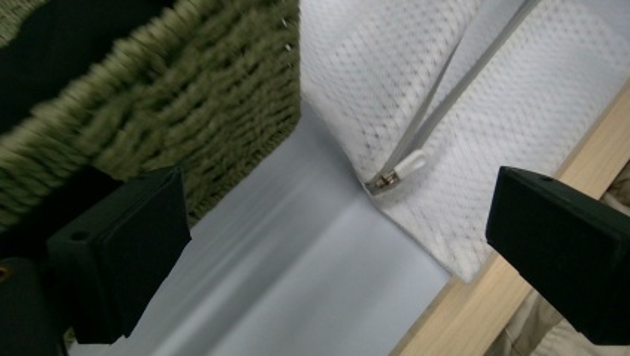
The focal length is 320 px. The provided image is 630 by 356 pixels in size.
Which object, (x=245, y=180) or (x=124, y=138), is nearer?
(x=124, y=138)

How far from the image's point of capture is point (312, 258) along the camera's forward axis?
18.0 centimetres

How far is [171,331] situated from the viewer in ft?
0.55

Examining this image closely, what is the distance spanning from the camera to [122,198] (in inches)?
2.83

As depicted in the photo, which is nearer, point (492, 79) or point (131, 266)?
point (131, 266)

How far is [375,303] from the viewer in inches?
6.84

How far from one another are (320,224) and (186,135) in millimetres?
91

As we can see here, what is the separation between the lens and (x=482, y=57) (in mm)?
218

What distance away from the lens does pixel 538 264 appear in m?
0.08

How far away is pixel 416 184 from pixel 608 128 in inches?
6.00

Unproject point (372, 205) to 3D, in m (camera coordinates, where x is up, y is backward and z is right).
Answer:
(-0.016, -0.190, 0.034)

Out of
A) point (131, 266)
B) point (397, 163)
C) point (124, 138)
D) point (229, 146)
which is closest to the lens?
point (131, 266)

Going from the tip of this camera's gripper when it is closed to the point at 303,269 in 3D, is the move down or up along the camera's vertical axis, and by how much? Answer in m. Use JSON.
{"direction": "down", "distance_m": 0.048}

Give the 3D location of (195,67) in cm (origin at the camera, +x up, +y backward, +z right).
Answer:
(3.7, -10.6, -4.0)

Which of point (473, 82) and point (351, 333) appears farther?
point (473, 82)

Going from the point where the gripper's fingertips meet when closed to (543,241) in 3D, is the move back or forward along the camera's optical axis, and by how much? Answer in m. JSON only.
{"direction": "back", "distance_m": 0.033}

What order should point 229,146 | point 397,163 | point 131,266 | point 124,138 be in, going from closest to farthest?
1. point 131,266
2. point 124,138
3. point 229,146
4. point 397,163

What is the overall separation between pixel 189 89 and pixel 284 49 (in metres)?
0.05

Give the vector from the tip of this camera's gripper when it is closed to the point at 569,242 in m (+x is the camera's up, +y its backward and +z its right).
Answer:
(-0.012, 0.040, 0.047)

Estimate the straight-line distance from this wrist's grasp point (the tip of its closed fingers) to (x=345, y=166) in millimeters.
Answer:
86

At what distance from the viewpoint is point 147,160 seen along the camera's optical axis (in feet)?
0.39

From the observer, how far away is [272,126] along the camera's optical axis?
7.14 inches

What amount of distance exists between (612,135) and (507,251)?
20.7 cm

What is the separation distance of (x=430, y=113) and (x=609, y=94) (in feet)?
0.40

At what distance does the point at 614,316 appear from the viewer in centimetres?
6.3

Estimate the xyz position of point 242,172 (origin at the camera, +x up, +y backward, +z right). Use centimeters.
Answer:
(0.3, -18.7, -4.2)
